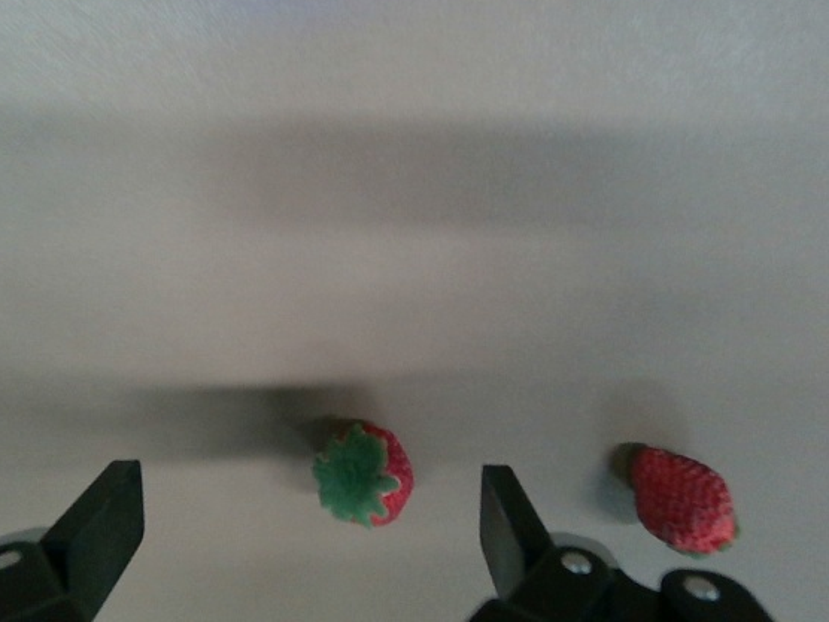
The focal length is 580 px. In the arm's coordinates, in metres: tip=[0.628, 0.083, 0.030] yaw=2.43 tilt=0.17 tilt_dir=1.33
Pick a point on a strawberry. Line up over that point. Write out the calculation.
Strawberry: pixel (363, 469)
Where the gripper would land: (315, 415)
Error right in the image ~ 0.014 m
Error up in the image ~ -0.007 m
Image right, in the arm's axes = (cos(yaw), sin(yaw)) = (cos(2.43), sin(2.43)) = (-0.757, 0.653)
Image up, in the arm's axes = (-sin(yaw), cos(yaw)) = (-0.653, -0.757)
Move = error right * image right + error up * image up = 0.014 * (-0.757, 0.653) + (-0.007) * (-0.653, -0.757) = (-0.006, 0.014) m
Goal = tip + move = (0.628, 0.083) + (-0.006, 0.014) = (0.622, 0.097) m
Length of the move = sqrt((-0.006)**2 + 0.014**2) = 0.015 m
Lined up to begin with (within 0.02 m)? 0.015 < 0.02, so yes
